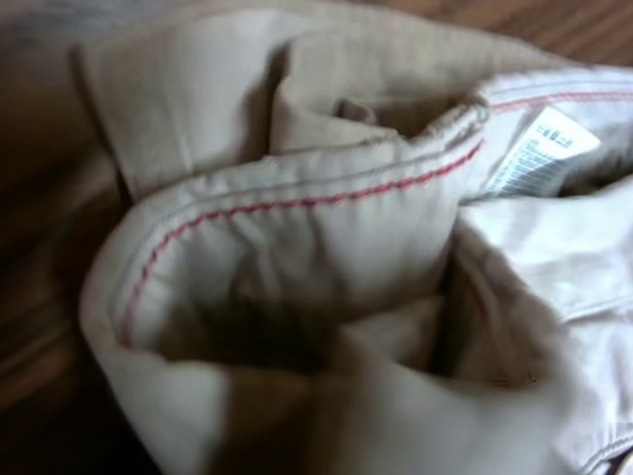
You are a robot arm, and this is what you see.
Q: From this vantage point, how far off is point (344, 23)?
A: ~9.6 cm
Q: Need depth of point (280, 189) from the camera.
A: ~7.8 cm
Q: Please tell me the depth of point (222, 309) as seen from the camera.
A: ~8.4 cm
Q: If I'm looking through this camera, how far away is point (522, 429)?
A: ~6.9 cm
